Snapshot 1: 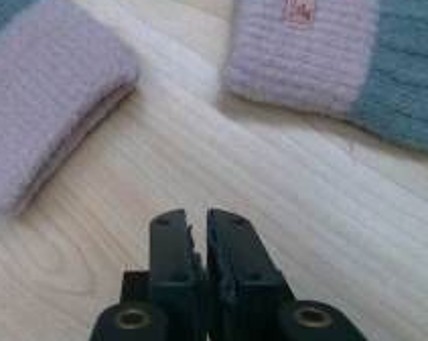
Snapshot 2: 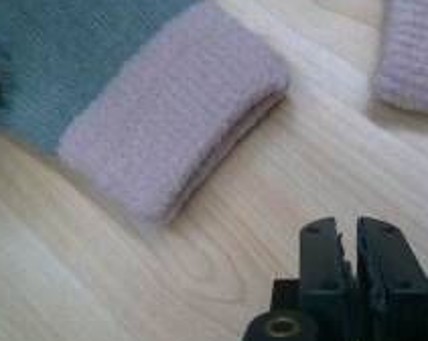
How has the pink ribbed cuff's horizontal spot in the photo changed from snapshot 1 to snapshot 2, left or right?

right

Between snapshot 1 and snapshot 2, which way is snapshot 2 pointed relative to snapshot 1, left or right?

left

